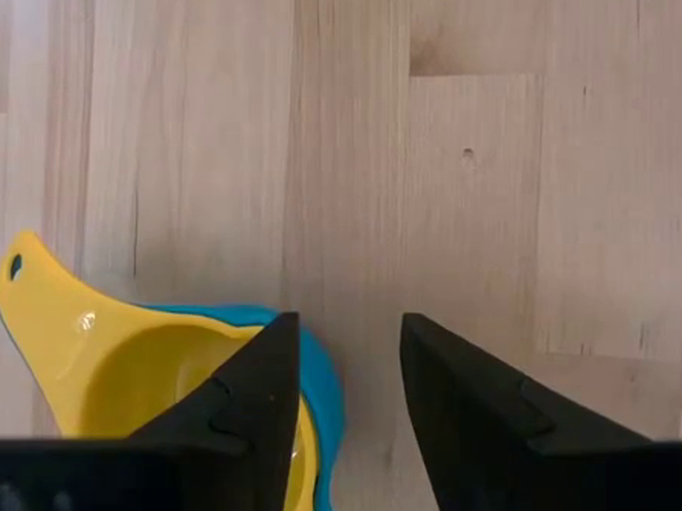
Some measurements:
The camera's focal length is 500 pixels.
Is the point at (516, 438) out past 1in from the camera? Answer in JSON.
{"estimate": true}
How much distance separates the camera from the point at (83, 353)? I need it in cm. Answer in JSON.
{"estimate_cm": 15.0}
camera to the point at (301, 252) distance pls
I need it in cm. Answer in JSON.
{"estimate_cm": 19.6}
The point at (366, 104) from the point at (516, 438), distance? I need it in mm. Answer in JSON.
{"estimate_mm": 152}
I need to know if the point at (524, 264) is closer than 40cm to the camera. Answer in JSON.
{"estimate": true}
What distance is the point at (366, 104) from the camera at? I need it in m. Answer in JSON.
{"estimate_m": 0.190}
